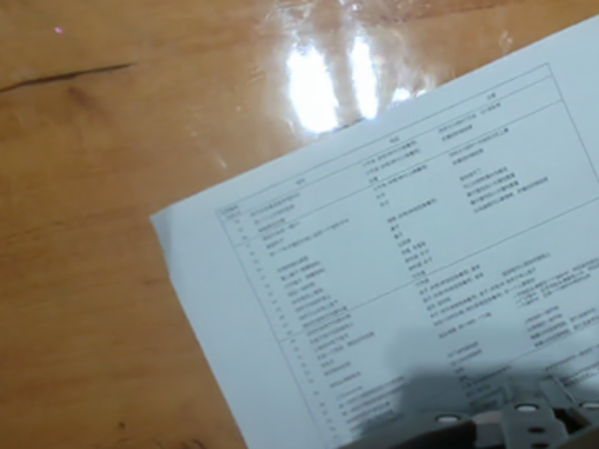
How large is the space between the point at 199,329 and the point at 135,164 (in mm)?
105

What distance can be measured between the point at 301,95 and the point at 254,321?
0.137 metres

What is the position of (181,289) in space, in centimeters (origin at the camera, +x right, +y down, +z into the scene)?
(-6.9, 3.9, 46.2)

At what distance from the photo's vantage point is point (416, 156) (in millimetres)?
446

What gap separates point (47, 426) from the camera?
0.473 meters

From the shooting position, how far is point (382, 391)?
1.483 feet

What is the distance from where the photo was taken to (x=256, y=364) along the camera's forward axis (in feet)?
1.507

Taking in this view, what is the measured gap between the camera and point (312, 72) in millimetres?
451

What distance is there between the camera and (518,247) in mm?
441

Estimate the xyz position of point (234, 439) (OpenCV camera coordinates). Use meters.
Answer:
(-0.038, 0.129, 0.462)

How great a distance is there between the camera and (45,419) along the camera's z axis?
473 mm

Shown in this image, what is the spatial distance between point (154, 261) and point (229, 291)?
4.7 centimetres

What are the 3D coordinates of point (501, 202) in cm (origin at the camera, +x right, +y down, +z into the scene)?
(12.1, -1.3, 44.1)

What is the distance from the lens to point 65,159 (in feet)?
1.532

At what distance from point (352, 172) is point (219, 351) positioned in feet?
0.436

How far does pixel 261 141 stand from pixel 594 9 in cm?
21.4

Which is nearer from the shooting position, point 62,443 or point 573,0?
point 573,0

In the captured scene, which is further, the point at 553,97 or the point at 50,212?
the point at 50,212

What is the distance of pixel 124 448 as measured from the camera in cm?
46.9

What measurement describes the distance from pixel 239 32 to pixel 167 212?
0.115 m
